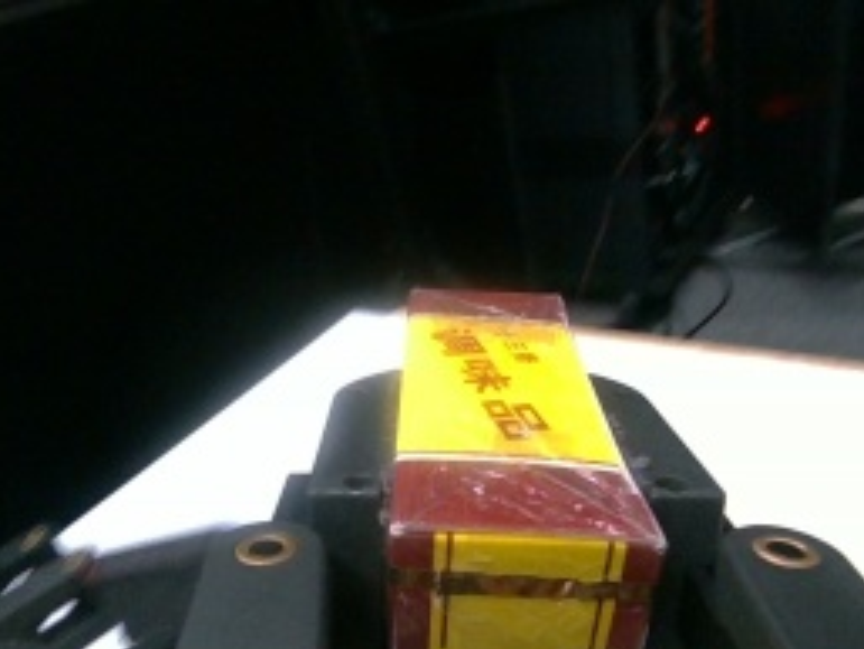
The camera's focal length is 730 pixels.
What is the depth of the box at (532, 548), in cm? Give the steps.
Actual size ≈ 2.5 cm
Edges: (388, 548), (663, 548)
Size in pixels = 663 − 388 = 275 px
Distance from the camera = focal length × actual size ÷ size in pixels = 730 × 2.5 ÷ 275 = 6.6 cm
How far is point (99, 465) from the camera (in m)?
1.120
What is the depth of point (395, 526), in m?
0.068
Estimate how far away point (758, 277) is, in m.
1.897
